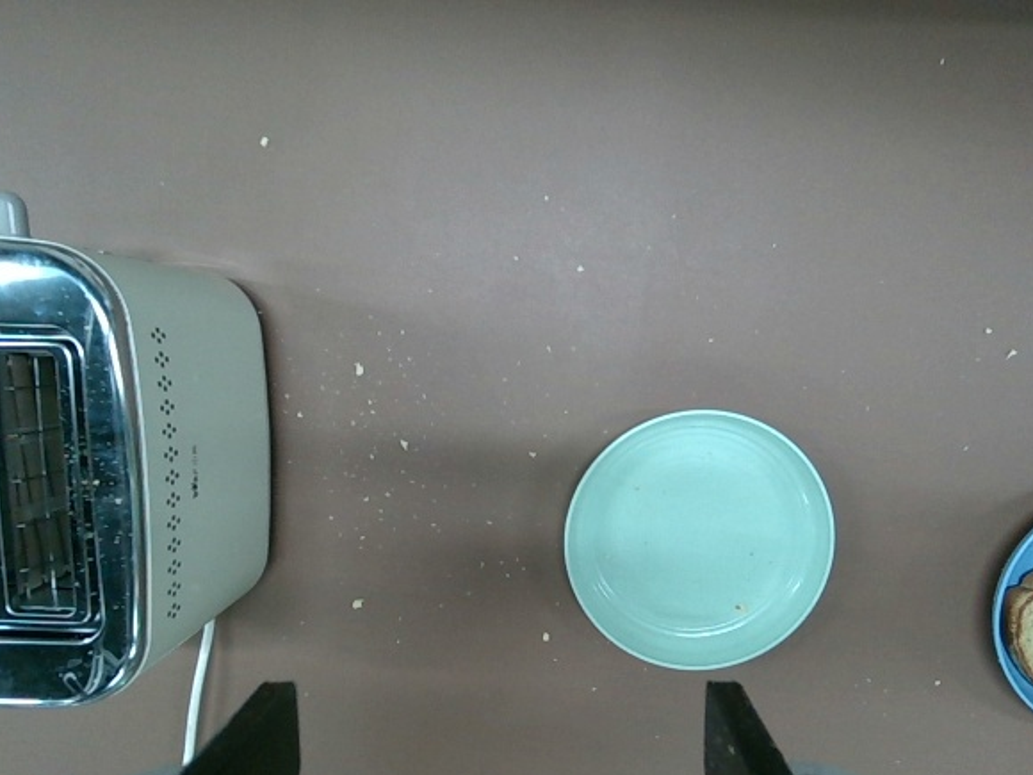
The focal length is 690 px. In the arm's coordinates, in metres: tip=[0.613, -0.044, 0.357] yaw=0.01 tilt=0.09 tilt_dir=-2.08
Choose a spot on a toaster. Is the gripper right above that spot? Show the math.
Toaster: pixel (120, 391)
Where the gripper would land: (554, 438)
Offset right in the image ~ -0.210 m
Offset up in the image ~ 0.058 m
Image right, in the arm's axes = (cos(yaw), sin(yaw)) = (cos(0.01), sin(0.01)) = (1.000, 0.010)
Image up, in the arm's axes = (-sin(yaw), cos(yaw)) = (-0.010, 1.000)
Move = offset right * image right + offset up * image up = -0.210 * (1.000, 0.010) + 0.058 * (-0.010, 1.000) = (-0.211, 0.056) m
New position = tip + move = (0.613, -0.044) + (-0.211, 0.056) = (0.402, 0.012) m
Length of the move = sqrt((-0.211)**2 + 0.056**2) = 0.218 m
Lined up (within 0.02 m)? 0.218 >= 0.02, so no
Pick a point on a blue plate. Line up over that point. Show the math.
Blue plate: pixel (702, 521)
Where the gripper would land: (554, 438)
Offset right in the image ~ 0.111 m
Offset up in the image ~ -0.062 m
Image right, in the arm's axes = (cos(yaw), sin(yaw)) = (cos(0.01), sin(0.01)) = (1.000, 0.010)
Image up, in the arm's axes = (-sin(yaw), cos(yaw)) = (-0.010, 1.000)
Move = offset right * image right + offset up * image up = 0.111 * (1.000, 0.010) + (-0.062) * (-0.010, 1.000) = (0.112, -0.061) m
New position = tip + move = (0.613, -0.044) + (0.112, -0.061) = (0.725, -0.105) m
Length of the move = sqrt(0.112**2 + (-0.061)**2) = 0.128 m
Already lined up (within 0.02 m)? 0.128 >= 0.02, so no
